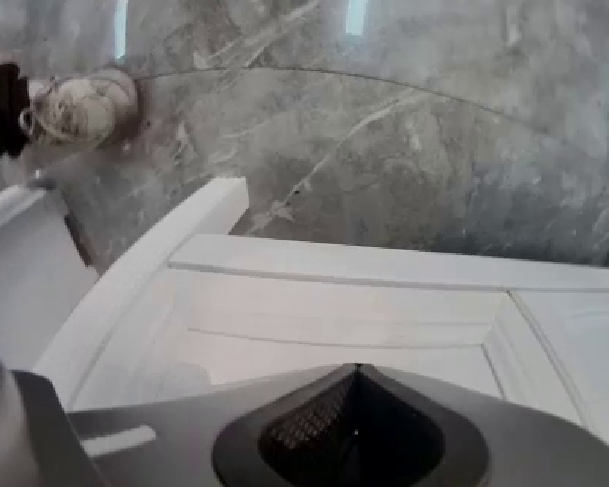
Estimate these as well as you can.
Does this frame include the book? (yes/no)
no
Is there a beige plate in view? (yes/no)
no
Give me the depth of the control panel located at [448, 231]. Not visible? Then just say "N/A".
N/A
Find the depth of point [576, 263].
Estimated at 327 millimetres.
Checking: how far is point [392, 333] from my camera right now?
I'd say 136 millimetres.
